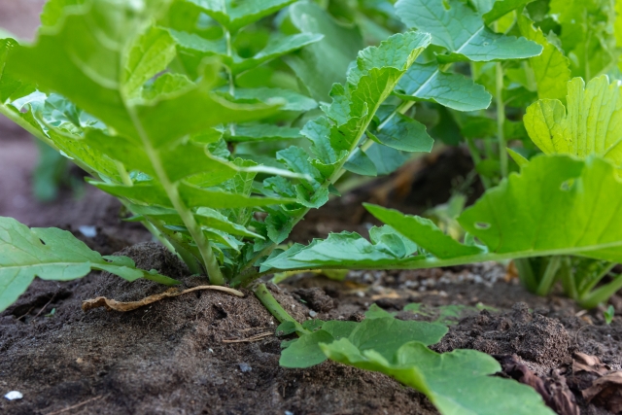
### Check the length of the dry brown twig @ (150, 299).
79 mm.

### What's the distance from my viewpoint to the dry brown twig @ (150, 299)?
431 mm.

### Estimate the distance between the camera and the leaf stem @ (329, 181).
455 mm.

